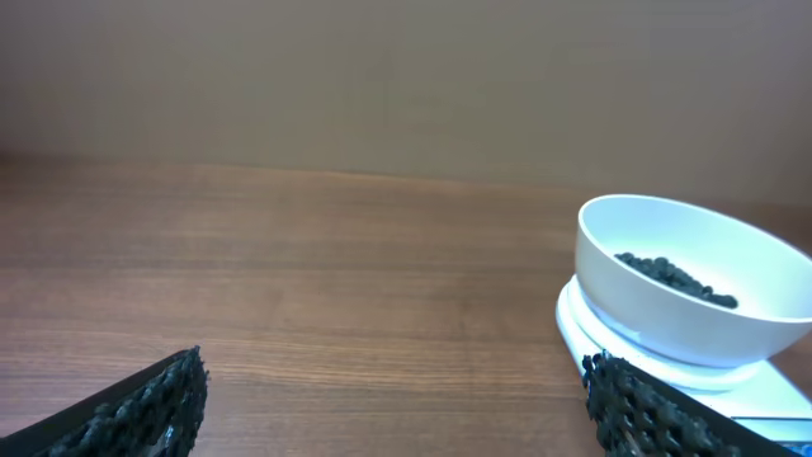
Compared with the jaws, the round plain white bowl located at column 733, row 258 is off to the right.
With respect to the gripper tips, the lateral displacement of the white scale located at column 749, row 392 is 24 centimeters to the right.
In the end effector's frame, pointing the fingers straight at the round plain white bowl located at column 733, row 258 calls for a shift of 28 centimeters to the right and 10 centimeters down.
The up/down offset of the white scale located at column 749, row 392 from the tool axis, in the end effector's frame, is 16 centimeters down.
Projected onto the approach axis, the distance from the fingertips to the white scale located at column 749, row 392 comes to 14 centimeters.
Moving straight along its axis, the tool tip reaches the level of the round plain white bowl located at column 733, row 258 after 23 centimeters.
